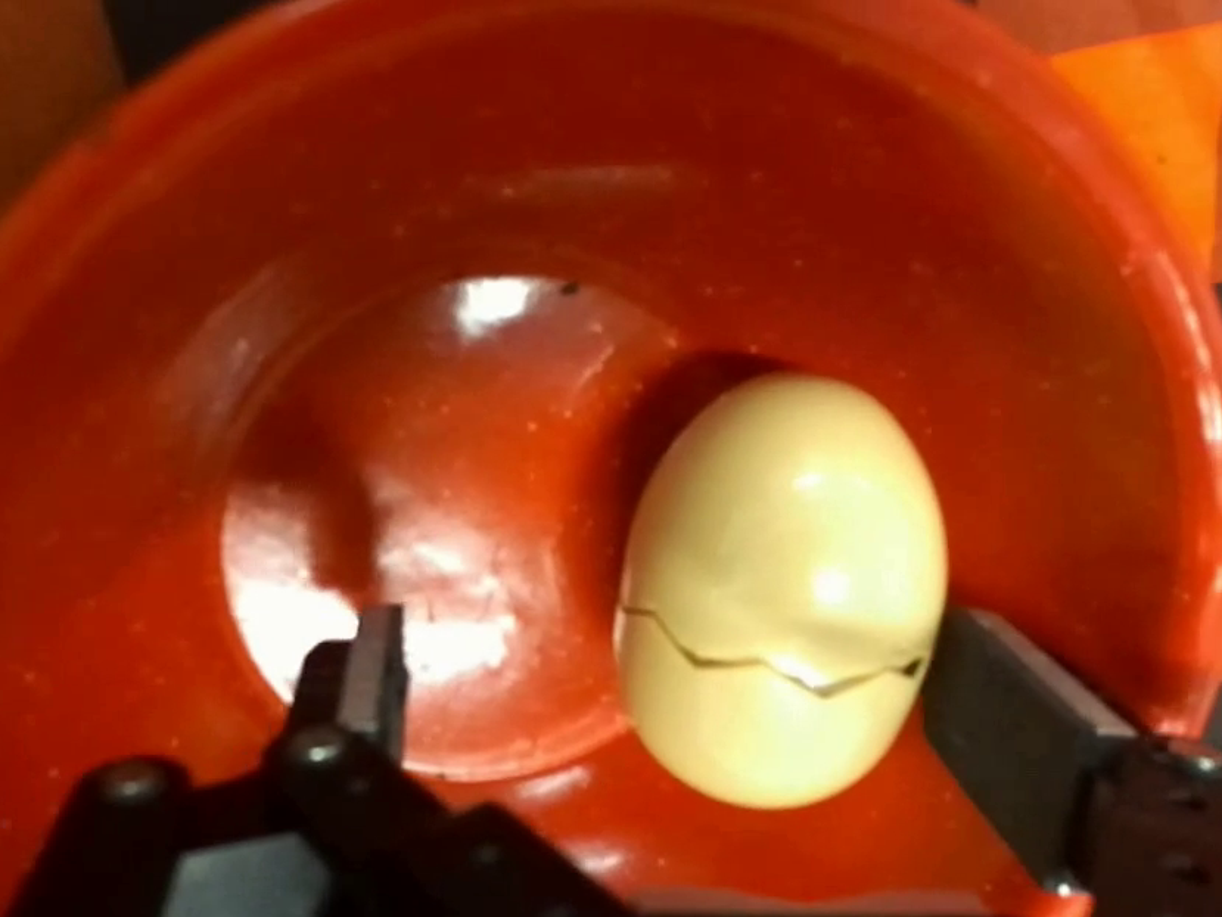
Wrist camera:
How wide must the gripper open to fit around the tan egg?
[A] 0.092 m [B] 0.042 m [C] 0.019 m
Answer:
B
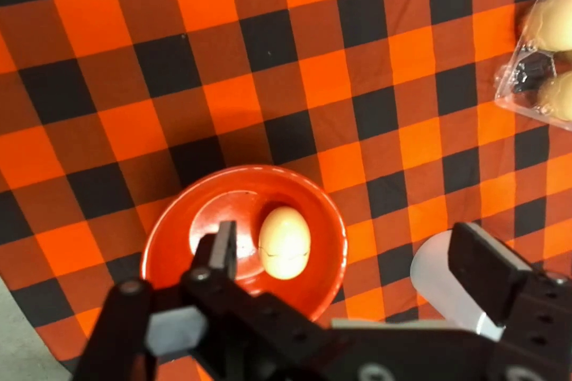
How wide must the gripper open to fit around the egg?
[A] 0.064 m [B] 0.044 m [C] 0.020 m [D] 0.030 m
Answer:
B
